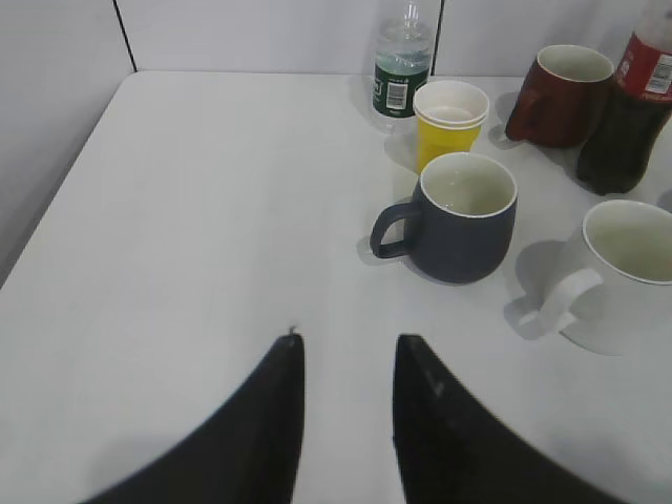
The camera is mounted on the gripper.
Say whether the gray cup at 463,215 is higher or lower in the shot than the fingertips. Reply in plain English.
In the shot, the gray cup at 463,215 appears higher than the fingertips.
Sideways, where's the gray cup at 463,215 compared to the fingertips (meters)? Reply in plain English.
To line the gripper up with the gray cup at 463,215, it needs to move 0.090m to the right.
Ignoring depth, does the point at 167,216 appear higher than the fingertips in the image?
Yes.
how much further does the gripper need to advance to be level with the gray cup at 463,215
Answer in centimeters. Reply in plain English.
Along where the gripper points, the separation between its tips and the gray cup at 463,215 is 26.5cm.
